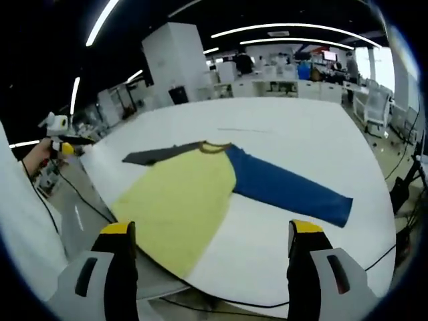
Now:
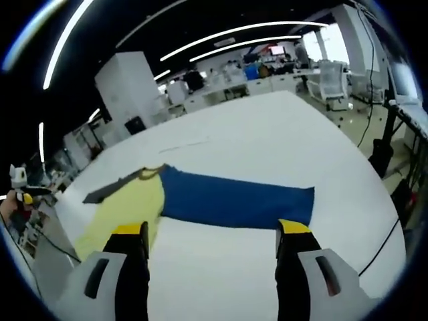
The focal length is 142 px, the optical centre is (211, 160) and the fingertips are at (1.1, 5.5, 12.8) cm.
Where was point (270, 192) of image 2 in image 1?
[324, 193]
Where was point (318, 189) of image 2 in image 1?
[355, 201]
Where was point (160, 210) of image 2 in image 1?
[233, 187]
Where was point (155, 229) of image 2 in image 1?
[228, 202]
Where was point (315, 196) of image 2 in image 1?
[352, 206]
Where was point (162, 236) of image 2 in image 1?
[232, 212]
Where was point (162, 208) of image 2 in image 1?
[234, 186]
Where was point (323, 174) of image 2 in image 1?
[359, 191]
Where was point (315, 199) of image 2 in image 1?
[352, 209]
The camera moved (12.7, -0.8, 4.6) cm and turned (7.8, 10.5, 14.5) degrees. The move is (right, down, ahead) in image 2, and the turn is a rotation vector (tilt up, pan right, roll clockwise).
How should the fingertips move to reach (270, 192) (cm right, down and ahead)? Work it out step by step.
Match in image 1: (324, 193)
Lens distortion: too large to triangulate
Estimated depth: about 24.5 cm
Right of the camera: about 11.0 cm
Down from the camera: about 5.9 cm
From the fingertips = (right, down, depth) - fingertips = (11.0, 5.9, 24.5) - (1.1, 5.5, 12.8) = (9.9, 0.4, 11.7) cm
Is that point where the fingertips would close? no
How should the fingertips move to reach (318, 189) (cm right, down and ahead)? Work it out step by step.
Match in image 1: (355, 201)
Lens distortion: too large to triangulate
Estimated depth: about 20.2 cm
Right of the camera: about 19.6 cm
Down from the camera: about 5.2 cm
From the fingertips = (right, down, depth) - fingertips = (19.6, 5.2, 20.2) - (1.1, 5.5, 12.8) = (18.5, -0.3, 7.4) cm
Is that point where the fingertips would close? no
